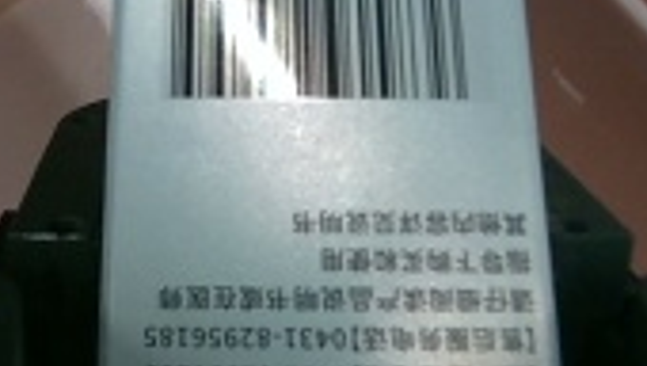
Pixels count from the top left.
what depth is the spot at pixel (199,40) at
0.074 m

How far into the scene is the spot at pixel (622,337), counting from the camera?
0.077 m

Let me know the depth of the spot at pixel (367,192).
0.073 m

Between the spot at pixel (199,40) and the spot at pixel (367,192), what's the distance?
0.020 m

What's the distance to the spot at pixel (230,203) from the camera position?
0.071 m

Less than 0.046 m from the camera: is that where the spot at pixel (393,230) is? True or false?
false

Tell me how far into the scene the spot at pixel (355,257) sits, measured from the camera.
0.072 m

